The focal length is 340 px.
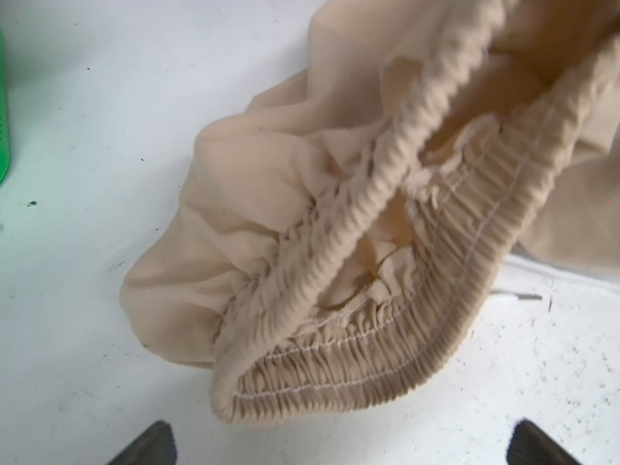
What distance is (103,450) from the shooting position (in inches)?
7.81

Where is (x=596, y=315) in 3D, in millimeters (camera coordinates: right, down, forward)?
(186, 50, 206)

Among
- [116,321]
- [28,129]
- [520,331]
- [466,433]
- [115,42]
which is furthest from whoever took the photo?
[115,42]

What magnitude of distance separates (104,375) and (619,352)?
0.32 meters

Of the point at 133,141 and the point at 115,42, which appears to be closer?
the point at 133,141

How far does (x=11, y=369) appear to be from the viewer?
0.22 m

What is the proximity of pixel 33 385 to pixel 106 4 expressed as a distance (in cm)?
33.3

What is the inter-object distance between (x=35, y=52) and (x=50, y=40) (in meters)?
0.02

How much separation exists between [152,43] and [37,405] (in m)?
0.29

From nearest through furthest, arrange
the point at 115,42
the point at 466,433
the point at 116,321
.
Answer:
the point at 466,433 → the point at 116,321 → the point at 115,42

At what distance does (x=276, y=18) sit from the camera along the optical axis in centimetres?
34.4

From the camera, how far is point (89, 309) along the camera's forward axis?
0.23 meters

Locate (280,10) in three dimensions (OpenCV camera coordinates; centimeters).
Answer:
(-2.7, -20.4, 34.8)

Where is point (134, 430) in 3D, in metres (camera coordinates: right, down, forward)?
(-0.098, 0.104, 0.202)

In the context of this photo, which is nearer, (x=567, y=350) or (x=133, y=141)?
(x=567, y=350)

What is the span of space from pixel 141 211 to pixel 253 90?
13.1 cm

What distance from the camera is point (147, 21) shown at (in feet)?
1.15

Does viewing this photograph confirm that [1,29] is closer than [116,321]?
No

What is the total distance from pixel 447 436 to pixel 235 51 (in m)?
0.33

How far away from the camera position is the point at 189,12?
35.5cm

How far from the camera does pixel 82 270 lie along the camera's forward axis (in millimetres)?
246

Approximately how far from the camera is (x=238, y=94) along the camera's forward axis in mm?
305

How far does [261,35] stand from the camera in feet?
1.10
